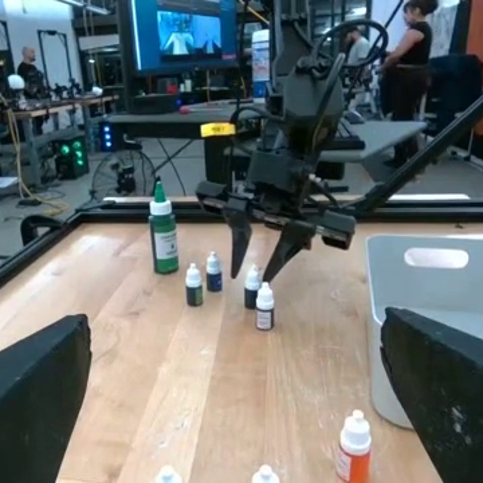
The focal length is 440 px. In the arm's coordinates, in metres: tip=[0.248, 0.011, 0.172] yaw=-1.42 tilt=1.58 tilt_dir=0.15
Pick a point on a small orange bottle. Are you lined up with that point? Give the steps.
Small orange bottle: at (354, 442)
Where the gripper would land if lowered straight down: below the image
Offset right in the image: about 0.080 m
Offset up in the image: about 0.110 m
Image right, in the arm's axes = (cos(yaw), sin(yaw)) = (cos(-1.42), sin(-1.42)) = (0.150, -0.989)
Image up, in the arm's axes = (-sin(yaw), cos(yaw)) = (0.989, 0.150)
Move = offset right * image right + offset up * image up = 0.080 * (0.150, -0.989) + 0.110 * (0.989, 0.150) = (0.121, -0.063) m
Target = tip + move = (0.248, 0.011) + (0.121, -0.063) = (0.369, -0.052) m
Distance to move = sqrt(0.121^2 + (-0.063)^2) = 0.136 m
Lined up (within 0.02 m)? 0.136 >= 0.02, so no
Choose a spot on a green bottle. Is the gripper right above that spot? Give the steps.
Green bottle: at (164, 227)
Where the gripper would land if lowered straight down: below the image
Offset right in the image: about -0.055 m
Offset up in the image: about 0.433 m
Image right, in the arm's axes = (cos(yaw), sin(yaw)) = (cos(-1.42), sin(-1.42)) = (0.150, -0.989)
Image up, in the arm's axes = (-sin(yaw), cos(yaw)) = (0.989, 0.150)
Move = offset right * image right + offset up * image up = -0.055 * (0.150, -0.989) + 0.433 * (0.989, 0.150) = (0.420, 0.119) m
Target = tip + move = (0.248, 0.011) + (0.420, 0.119) = (0.668, 0.130) m
Distance to move = sqrt(0.420^2 + 0.119^2) = 0.437 m
Lined up (within 0.02 m)? 0.437 >= 0.02, so no
